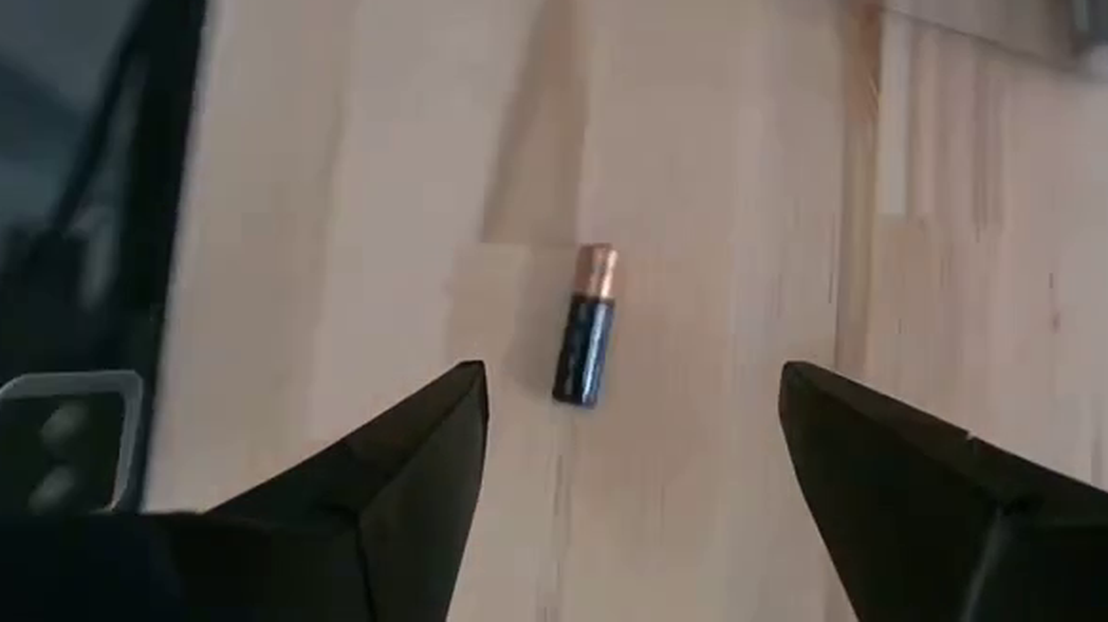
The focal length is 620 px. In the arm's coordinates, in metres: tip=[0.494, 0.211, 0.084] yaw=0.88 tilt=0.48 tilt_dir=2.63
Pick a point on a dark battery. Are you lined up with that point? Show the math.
Dark battery: pixel (594, 300)
Going straight down, the gripper lands at: (645, 371)
Gap right in the image: about -0.016 m
Gap up in the image: about 0.022 m
Image right, in the arm's axes = (cos(yaw), sin(yaw)) = (cos(0.88), sin(0.88)) = (0.637, 0.771)
Image up, in the arm's axes = (-sin(yaw), cos(yaw)) = (-0.771, 0.637)
Move = gap right * image right + gap up * image up = -0.016 * (0.637, 0.771) + 0.022 * (-0.771, 0.637) = (-0.027, 0.002) m
New position = tip + move = (0.494, 0.211) + (-0.027, 0.002) = (0.467, 0.213) m
Length of the move = sqrt((-0.027)^2 + 0.002^2) = 0.027 m
Lined up (within 0.02 m)? 0.027 >= 0.02, so no
